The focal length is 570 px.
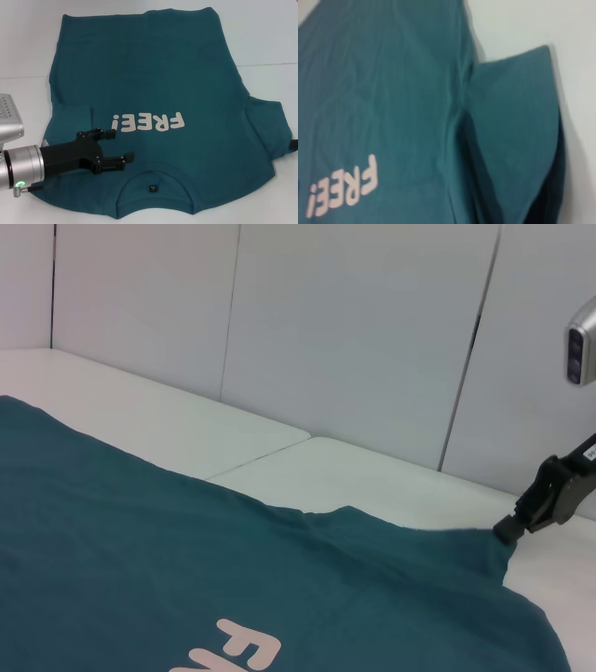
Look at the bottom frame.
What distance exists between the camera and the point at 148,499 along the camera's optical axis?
0.55 metres

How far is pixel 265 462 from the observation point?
0.72m

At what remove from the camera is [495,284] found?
0.73 meters

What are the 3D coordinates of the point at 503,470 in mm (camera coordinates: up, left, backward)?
(-25, -287, -775)

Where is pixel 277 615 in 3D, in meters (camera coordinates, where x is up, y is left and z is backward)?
(-0.116, 0.010, -0.403)

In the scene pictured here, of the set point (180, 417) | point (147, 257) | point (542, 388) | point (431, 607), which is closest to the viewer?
point (431, 607)

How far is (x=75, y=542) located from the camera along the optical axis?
44.9 cm

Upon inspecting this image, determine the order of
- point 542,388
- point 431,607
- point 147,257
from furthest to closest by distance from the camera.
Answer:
point 147,257
point 542,388
point 431,607

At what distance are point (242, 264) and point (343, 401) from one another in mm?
269

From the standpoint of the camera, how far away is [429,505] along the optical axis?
0.68 m

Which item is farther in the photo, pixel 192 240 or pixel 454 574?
pixel 192 240

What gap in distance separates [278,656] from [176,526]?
18.0 centimetres

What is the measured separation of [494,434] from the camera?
77.1 centimetres

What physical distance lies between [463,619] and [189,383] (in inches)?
27.07

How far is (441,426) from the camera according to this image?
0.80 metres

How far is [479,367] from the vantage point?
0.76 meters

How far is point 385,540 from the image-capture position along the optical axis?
54.8 cm

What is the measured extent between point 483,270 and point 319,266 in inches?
9.21

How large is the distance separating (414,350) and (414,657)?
0.51 metres

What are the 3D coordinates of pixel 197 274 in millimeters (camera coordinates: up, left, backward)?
(291, 156, -940)

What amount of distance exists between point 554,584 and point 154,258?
31.10 inches

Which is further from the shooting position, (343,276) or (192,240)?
(192,240)

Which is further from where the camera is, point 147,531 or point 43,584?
point 147,531
